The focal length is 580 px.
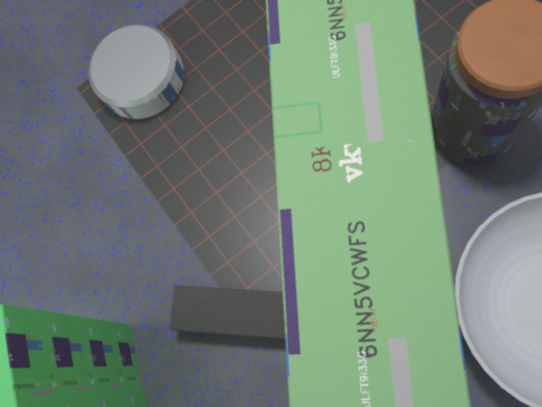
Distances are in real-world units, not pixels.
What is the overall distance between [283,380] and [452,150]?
0.230 meters

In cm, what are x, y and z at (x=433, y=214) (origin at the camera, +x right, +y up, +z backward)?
(5.7, -0.4, -20.6)

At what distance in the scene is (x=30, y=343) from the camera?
13.11 inches

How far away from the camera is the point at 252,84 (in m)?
0.541

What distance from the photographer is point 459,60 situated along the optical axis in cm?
37.2

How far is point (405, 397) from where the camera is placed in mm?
191

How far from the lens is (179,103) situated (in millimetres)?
547

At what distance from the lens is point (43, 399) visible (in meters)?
0.328

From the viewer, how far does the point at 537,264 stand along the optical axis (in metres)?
0.459

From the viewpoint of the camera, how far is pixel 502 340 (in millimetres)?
445

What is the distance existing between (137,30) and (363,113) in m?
0.375

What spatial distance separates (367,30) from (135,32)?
0.358m

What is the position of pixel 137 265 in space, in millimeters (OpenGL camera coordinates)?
(-119, -56, -512)

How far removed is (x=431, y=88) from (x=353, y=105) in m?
0.319

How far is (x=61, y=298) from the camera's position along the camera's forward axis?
51.4 cm

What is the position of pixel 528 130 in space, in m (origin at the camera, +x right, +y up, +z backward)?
(0.216, 0.061, -0.492)

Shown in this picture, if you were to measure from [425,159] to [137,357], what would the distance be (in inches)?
14.12
